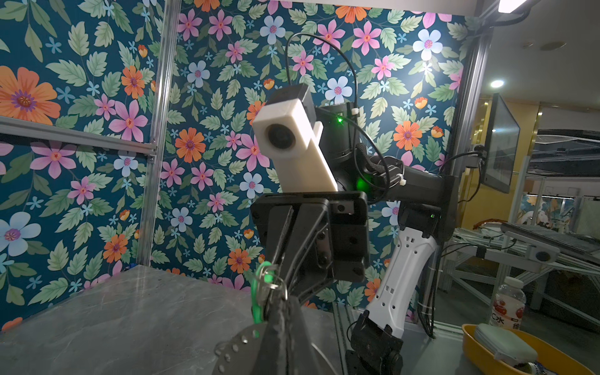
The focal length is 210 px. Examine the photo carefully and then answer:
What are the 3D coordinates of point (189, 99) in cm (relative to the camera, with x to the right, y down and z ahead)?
(-36.1, -31.2, 77.4)

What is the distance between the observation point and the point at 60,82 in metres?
0.480

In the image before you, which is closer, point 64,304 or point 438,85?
point 64,304

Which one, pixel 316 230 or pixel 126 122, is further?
pixel 126 122

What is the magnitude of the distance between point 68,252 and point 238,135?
56.5 centimetres

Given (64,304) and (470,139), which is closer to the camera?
(64,304)

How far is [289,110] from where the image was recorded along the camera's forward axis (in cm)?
13.0

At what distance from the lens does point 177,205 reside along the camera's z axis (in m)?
0.798

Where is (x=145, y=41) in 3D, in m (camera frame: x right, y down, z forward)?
(-0.462, -0.451, 0.681)

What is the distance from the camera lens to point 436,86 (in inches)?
26.54

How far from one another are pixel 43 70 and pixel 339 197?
676 mm

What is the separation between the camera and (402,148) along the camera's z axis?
0.696 metres

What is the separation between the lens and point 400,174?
0.926 ft

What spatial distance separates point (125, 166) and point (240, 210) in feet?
1.286

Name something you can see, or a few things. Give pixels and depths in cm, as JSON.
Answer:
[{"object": "bottle", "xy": [508, 302], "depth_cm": 66.6}]

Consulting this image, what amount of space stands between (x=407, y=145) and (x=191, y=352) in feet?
2.641

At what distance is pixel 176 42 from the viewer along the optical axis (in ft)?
2.530

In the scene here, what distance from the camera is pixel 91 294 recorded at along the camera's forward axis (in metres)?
0.569
